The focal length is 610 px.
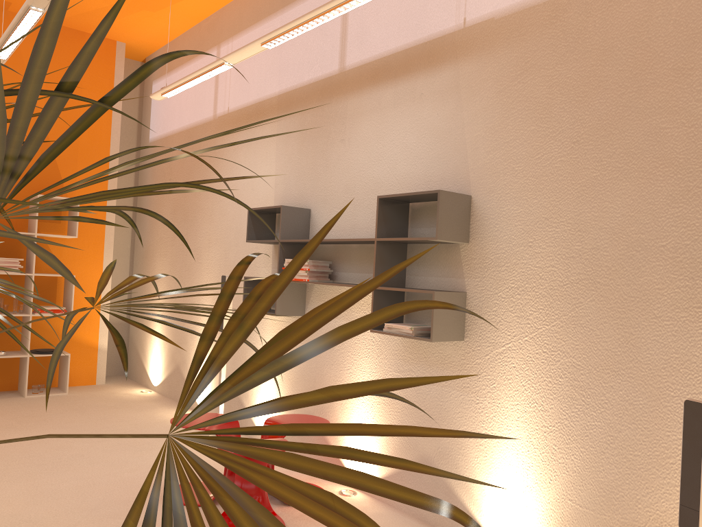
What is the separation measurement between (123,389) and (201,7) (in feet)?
13.2

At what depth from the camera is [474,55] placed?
3345 millimetres

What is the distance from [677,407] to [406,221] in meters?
1.78

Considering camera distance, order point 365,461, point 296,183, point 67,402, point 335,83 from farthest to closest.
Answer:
point 67,402, point 296,183, point 335,83, point 365,461

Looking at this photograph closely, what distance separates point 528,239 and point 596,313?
50 cm

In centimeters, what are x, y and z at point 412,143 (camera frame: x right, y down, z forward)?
(37, -72, 368)

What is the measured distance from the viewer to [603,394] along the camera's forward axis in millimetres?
2669

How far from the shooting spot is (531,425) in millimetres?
2943

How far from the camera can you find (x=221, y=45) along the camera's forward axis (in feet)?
18.9

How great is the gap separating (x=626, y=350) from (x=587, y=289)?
315 mm

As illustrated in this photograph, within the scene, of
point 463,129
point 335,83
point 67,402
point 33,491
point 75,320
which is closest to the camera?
point 463,129

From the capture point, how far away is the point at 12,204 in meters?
6.20

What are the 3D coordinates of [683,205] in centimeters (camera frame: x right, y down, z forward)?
(134, -23, 245)

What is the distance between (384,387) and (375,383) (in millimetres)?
18

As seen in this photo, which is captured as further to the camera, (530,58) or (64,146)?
(530,58)

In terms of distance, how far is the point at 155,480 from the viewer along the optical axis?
949mm

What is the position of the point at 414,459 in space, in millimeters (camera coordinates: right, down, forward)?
(369, 1138, 3535)

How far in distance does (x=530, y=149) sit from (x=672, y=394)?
4.28 ft

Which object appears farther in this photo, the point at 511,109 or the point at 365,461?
the point at 511,109

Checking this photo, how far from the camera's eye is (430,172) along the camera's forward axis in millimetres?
3558

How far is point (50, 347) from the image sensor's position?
6457 millimetres

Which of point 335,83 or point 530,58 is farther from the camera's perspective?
point 335,83

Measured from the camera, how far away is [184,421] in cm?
102
